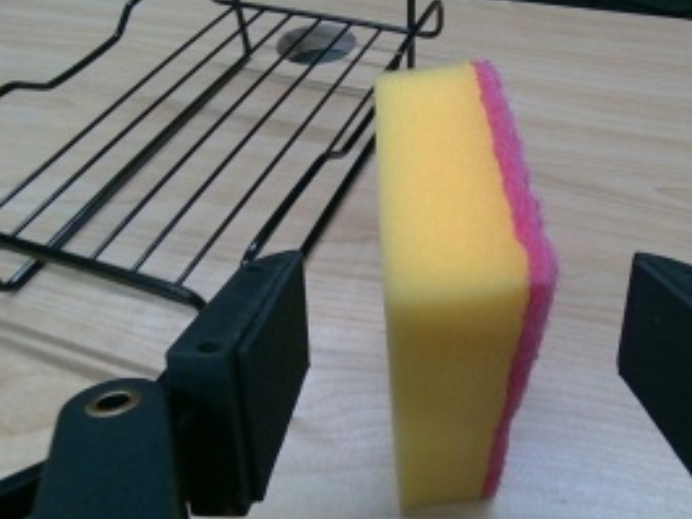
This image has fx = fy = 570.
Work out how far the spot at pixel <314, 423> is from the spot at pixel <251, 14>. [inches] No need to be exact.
12 inches.
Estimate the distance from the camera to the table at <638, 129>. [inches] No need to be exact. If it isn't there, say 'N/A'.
11 inches.
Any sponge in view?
Yes.
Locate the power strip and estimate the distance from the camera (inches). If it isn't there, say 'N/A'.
N/A
